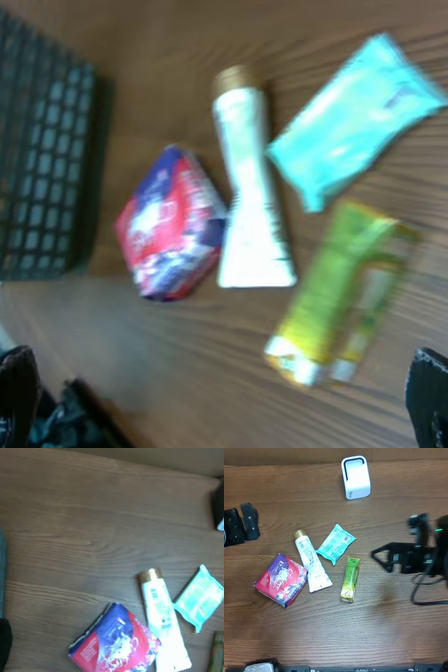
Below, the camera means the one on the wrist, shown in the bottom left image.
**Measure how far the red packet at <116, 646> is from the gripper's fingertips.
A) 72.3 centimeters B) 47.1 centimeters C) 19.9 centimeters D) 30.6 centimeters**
D) 30.6 centimeters

